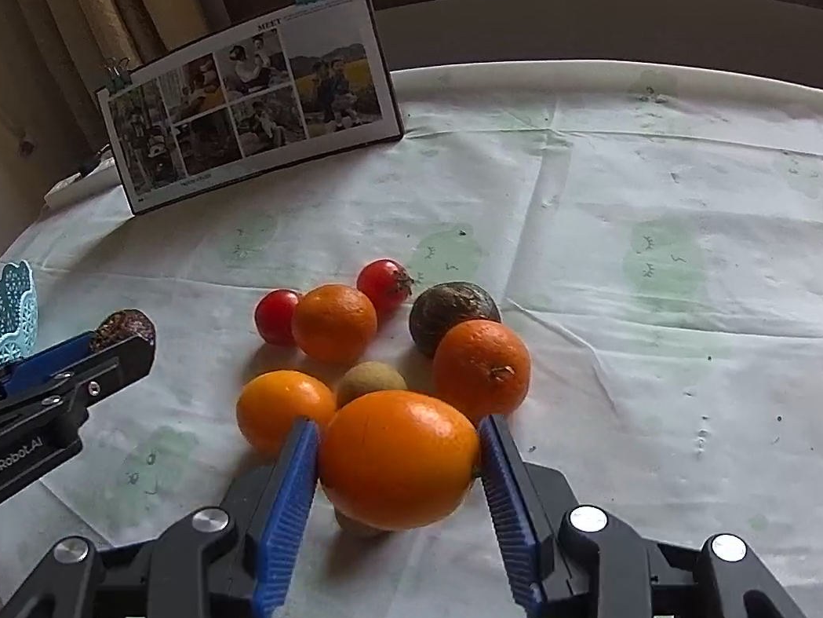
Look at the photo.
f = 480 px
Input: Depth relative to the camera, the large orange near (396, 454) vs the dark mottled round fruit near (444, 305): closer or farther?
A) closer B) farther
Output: A)
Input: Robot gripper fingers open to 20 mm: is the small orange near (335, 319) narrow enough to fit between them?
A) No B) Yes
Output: A)
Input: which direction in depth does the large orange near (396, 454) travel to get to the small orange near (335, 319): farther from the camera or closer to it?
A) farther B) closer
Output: A)
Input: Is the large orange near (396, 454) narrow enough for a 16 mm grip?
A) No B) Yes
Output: A)
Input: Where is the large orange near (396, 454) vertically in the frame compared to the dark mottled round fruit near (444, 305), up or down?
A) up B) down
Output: B)
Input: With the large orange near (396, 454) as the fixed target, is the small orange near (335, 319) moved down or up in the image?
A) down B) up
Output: A)
